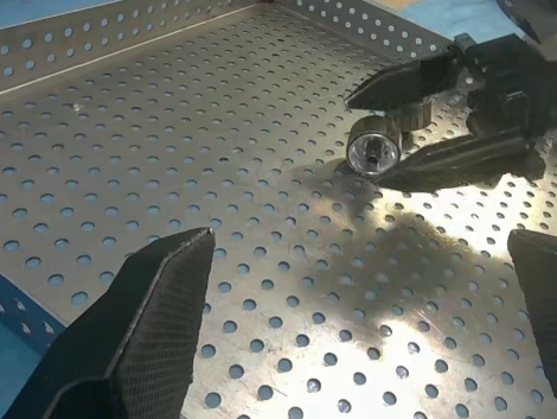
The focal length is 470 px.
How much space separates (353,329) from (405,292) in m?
0.04

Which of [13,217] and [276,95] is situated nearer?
[13,217]

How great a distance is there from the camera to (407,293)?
0.781 ft

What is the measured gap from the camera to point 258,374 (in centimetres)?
19.3

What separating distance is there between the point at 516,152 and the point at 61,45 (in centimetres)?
29.7

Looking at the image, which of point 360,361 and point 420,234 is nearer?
point 360,361

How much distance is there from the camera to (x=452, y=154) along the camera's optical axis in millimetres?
255

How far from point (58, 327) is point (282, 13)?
0.41 meters

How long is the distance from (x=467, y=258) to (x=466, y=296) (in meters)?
0.03

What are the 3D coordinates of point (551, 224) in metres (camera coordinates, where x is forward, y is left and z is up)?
(0.300, -0.184, -0.010)

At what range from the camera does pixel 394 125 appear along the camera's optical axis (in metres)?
0.31

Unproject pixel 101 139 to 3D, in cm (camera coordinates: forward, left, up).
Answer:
(28.1, 10.4, 4.2)

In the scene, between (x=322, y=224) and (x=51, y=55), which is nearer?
(x=322, y=224)

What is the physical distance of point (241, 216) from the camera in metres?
0.26

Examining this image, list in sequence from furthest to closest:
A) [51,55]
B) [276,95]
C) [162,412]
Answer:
[276,95] > [51,55] > [162,412]

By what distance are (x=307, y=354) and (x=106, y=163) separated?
0.15m

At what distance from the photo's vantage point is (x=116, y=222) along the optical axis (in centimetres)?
23.7

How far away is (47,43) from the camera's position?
310 mm

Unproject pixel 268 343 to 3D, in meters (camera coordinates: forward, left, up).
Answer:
(0.204, 0.004, -0.058)

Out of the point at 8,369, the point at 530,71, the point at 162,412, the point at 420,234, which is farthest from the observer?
the point at 420,234

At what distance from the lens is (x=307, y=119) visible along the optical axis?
1.120ft

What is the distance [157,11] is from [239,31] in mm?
83

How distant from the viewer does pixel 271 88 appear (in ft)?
1.20
